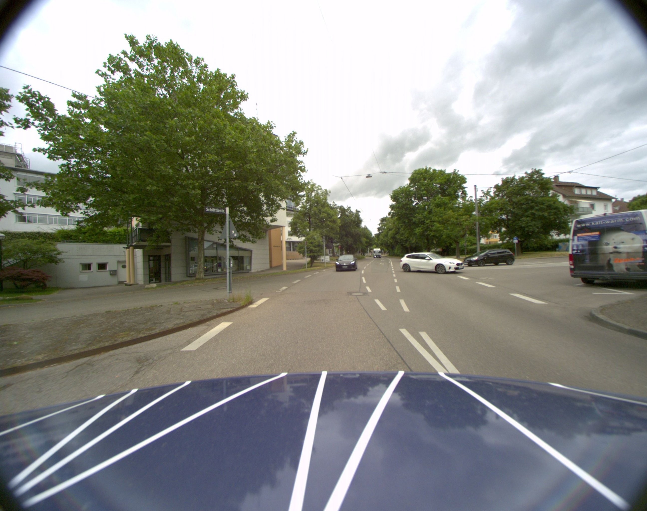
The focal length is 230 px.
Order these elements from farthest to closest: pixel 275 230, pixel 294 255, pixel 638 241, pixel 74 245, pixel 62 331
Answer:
pixel 294 255
pixel 275 230
pixel 74 245
pixel 638 241
pixel 62 331

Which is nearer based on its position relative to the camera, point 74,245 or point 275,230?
point 74,245

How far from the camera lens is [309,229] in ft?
99.4

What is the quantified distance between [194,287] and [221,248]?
367 inches

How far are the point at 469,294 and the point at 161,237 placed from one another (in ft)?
68.1

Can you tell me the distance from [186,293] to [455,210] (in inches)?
1335

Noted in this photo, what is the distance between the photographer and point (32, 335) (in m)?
4.96

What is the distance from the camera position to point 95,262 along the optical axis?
2055cm

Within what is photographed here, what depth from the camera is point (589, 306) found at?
654 centimetres

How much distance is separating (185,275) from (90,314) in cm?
1253

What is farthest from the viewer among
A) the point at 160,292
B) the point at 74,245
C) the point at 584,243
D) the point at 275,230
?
the point at 275,230

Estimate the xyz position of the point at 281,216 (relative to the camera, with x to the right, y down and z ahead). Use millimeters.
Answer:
(-4916, -4807, 26071)

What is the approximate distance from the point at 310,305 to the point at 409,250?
53.6 meters

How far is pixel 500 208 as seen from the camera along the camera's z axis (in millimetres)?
30748

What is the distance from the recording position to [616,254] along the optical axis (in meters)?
7.28

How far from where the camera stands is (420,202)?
3784cm

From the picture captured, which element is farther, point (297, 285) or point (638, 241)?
point (297, 285)

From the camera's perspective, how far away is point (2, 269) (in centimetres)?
1608

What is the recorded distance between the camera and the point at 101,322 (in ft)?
19.1

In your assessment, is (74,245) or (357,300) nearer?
(357,300)

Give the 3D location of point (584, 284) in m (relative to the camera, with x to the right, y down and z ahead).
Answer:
(9.06, 0.92, 7.92)

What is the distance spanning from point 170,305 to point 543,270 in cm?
2242

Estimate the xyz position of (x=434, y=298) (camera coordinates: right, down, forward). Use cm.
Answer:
(428, 155, 884)
